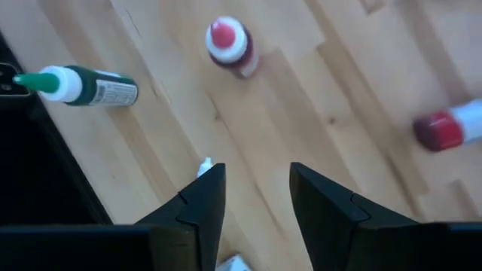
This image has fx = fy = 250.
Should the operator aim the camera further left or right to push the green cap at (41, 82) out of the frame sooner? Answer: Right
Which side of the gripper, from the camera's view, would a correct description put the bottle at (74, 85) on, left or right? Answer: Left
From the camera's view, which side of the gripper, left or right, is opposite the side the bottle at (74, 85) is on? Answer: Right
